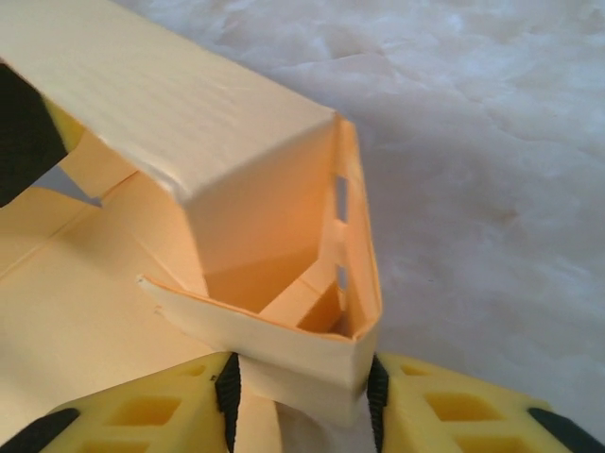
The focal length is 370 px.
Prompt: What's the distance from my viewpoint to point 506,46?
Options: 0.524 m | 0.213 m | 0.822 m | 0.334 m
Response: 0.213 m

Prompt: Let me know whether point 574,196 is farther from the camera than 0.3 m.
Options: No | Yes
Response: No

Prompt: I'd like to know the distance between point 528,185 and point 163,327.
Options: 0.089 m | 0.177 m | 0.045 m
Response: 0.177 m

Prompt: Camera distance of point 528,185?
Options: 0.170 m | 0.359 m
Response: 0.170 m

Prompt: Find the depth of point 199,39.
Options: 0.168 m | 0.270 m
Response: 0.270 m

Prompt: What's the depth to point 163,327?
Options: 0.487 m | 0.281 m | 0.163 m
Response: 0.163 m

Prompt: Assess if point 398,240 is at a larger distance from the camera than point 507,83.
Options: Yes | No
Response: No

